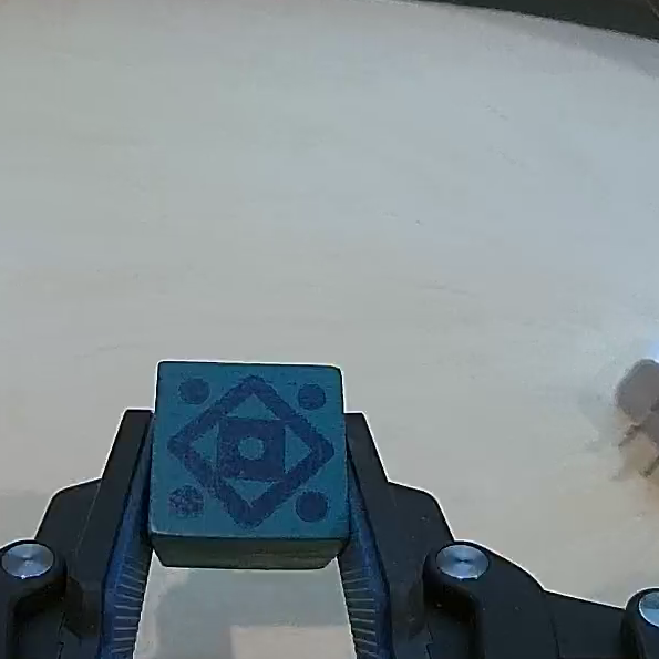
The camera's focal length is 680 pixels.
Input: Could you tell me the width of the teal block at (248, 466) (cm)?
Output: I'd put it at 2.9 centimetres.
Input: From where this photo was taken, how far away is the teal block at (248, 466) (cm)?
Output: Maybe 9.6 centimetres.
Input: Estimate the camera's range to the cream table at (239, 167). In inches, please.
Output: Depth: 10.3 inches.
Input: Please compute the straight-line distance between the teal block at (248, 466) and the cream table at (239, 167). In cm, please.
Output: roughly 17.7 centimetres
